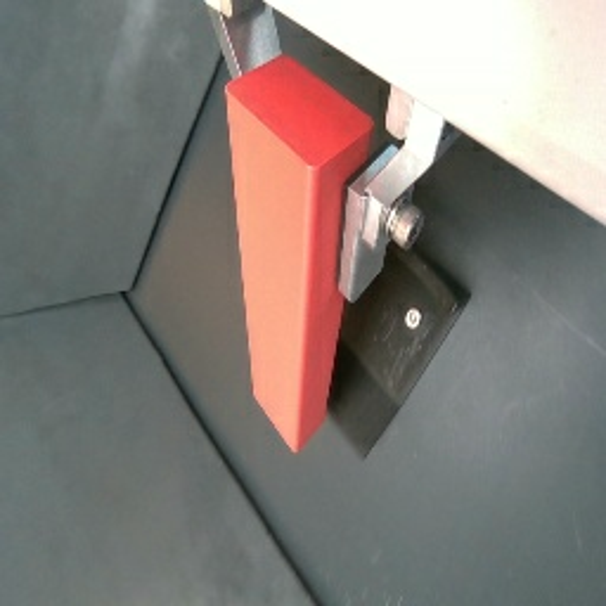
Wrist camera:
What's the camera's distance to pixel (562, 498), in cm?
22.7 cm
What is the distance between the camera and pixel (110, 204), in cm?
37.7 cm
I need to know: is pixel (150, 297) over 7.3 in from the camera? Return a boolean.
true
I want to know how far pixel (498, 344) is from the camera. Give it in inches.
9.5 in
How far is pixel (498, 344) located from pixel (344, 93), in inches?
7.0 in
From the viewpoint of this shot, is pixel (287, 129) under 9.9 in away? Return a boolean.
true
